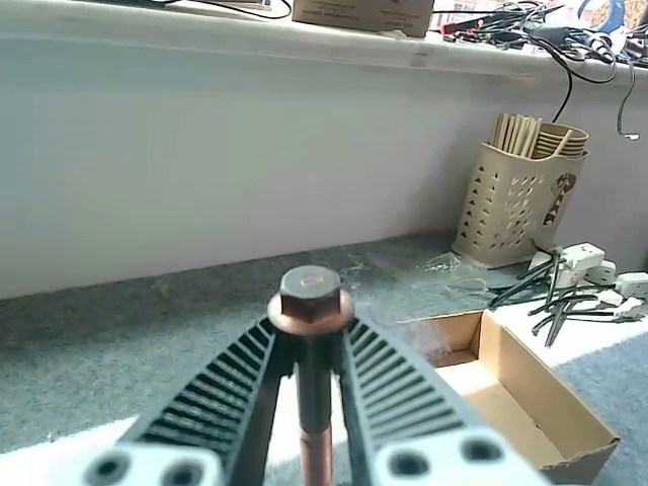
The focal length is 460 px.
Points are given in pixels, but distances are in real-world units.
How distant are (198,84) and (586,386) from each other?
472 millimetres

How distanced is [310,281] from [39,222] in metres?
0.403

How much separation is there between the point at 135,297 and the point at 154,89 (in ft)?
0.675

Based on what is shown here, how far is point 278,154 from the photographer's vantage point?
1.691ft

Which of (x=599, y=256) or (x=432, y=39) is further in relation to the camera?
(x=599, y=256)

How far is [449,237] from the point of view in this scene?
0.701 meters

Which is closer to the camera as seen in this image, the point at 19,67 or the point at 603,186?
the point at 19,67

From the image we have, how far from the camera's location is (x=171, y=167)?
0.463 meters

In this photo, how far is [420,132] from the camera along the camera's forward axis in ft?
1.978

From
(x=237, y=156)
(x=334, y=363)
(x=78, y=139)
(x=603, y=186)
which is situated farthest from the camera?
(x=603, y=186)

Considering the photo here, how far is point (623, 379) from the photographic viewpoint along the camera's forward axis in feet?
1.505

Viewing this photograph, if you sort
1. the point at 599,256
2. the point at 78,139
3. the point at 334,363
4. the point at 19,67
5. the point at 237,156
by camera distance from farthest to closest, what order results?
1. the point at 599,256
2. the point at 237,156
3. the point at 78,139
4. the point at 19,67
5. the point at 334,363

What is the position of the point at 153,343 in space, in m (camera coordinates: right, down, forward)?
(-0.154, 0.091, 0.414)

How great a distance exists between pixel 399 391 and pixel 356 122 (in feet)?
1.600

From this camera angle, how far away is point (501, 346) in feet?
1.378

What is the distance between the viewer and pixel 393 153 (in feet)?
1.960

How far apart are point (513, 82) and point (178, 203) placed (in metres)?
0.485

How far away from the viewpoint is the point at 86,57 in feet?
1.253

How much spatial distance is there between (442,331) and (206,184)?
0.286m

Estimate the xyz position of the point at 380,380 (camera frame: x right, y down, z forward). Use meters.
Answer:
(0.012, 0.029, 0.096)

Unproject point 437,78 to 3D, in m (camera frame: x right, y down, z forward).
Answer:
(0.143, -0.207, 0.575)

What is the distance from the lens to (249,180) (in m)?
0.513

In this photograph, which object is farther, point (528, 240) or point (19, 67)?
point (528, 240)
